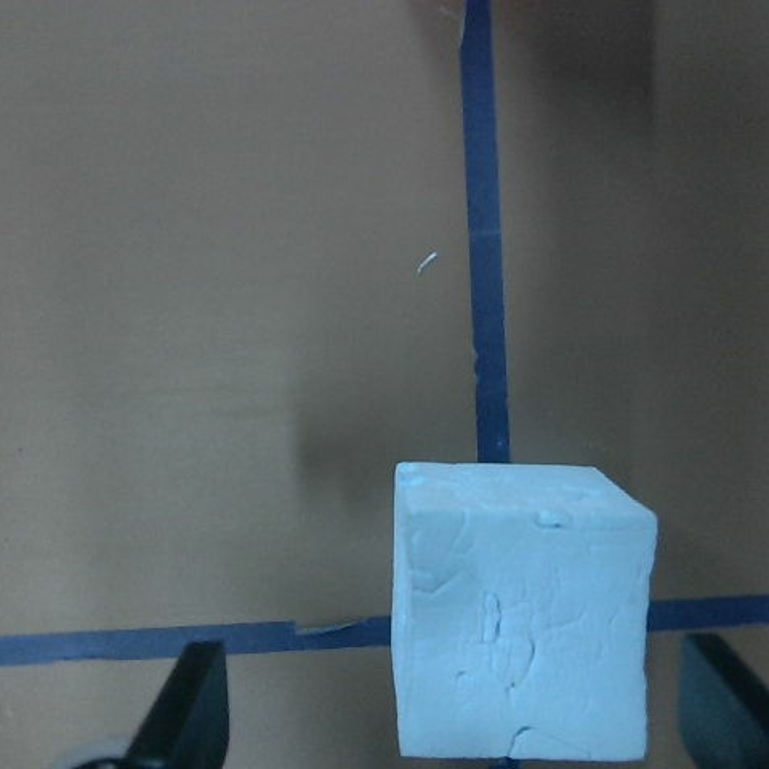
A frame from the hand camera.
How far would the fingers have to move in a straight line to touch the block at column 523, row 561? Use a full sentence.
The Euclidean distance from the gripper fingertips to the block at column 523, row 561 is 0.028 metres.
